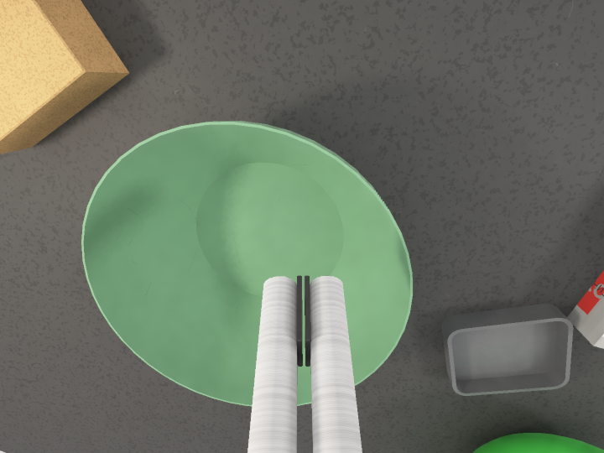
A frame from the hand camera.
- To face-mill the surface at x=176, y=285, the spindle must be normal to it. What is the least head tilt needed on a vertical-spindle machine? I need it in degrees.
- 59°
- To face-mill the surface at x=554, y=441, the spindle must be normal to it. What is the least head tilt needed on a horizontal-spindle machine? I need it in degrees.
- 34°
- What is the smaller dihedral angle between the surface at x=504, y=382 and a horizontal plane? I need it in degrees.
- 90°
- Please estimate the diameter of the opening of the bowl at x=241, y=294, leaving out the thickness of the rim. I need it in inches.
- 6.8 inches
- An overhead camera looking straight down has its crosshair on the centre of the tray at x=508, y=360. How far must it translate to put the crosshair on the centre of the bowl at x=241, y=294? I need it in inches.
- 7.9 inches
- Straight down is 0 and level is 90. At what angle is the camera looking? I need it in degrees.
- 25°
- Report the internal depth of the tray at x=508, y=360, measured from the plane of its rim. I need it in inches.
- 0.5 inches
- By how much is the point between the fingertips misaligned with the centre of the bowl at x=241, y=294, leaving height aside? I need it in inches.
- 1.7 inches
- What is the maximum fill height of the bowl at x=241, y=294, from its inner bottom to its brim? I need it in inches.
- 2.7 inches
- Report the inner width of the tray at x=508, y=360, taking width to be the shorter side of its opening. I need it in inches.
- 2.5 inches
